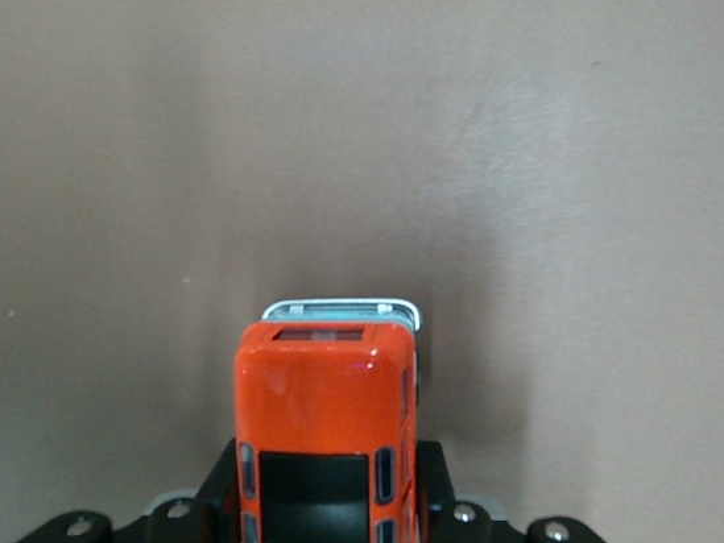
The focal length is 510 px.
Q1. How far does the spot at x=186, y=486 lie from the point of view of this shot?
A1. around 19.2 centimeters

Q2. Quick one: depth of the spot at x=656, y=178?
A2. around 16.7 centimeters

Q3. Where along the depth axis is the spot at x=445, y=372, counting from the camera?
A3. around 17.9 centimeters

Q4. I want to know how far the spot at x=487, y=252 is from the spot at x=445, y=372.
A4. around 4.4 centimeters

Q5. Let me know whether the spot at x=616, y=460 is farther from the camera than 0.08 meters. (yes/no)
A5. yes

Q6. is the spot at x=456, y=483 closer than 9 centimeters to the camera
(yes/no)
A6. no

